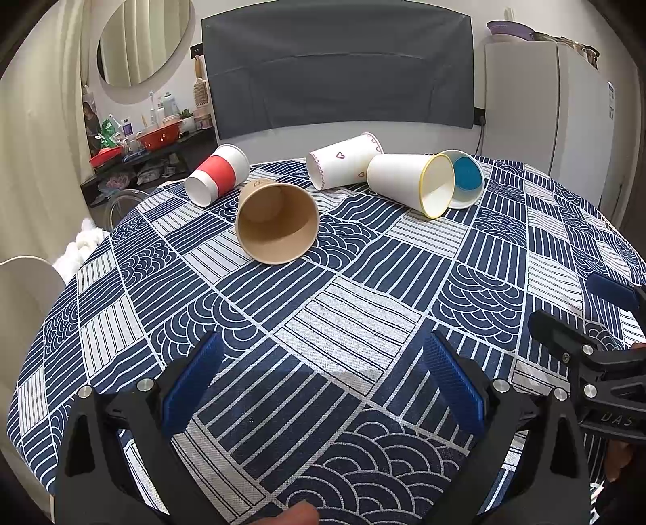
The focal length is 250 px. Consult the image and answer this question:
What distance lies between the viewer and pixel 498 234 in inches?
8.98

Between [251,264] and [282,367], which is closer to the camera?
[282,367]

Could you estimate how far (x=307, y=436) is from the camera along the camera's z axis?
10.4 centimetres

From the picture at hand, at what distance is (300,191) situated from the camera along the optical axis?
0.633ft

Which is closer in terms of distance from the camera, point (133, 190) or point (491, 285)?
point (491, 285)

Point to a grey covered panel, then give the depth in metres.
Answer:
(339, 69), 0.758 metres

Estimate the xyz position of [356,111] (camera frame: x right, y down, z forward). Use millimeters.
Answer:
(143, -621, 873)

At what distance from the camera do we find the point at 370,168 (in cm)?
28.6

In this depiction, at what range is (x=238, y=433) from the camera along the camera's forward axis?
10.5cm

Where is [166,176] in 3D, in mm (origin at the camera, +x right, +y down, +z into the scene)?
(-584, -328, 764)

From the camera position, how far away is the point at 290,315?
169 mm

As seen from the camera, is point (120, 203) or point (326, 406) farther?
point (120, 203)

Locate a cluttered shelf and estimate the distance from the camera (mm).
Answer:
(149, 141), 615 mm

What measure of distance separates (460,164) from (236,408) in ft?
1.075

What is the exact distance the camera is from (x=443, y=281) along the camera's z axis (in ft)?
0.599

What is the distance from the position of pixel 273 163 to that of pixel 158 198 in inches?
9.72

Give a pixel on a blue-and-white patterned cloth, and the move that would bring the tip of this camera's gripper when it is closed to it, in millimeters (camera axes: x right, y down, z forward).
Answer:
(363, 307), offset (30, -4, 40)

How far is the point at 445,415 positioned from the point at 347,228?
193mm

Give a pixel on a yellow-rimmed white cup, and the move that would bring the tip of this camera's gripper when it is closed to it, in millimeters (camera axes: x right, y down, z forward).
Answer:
(412,182), offset (92, -117, 100)

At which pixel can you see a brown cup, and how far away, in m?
[277, 222], 0.255 m

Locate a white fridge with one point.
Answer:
(545, 109)

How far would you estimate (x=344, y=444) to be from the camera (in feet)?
0.326

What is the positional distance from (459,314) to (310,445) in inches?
5.12
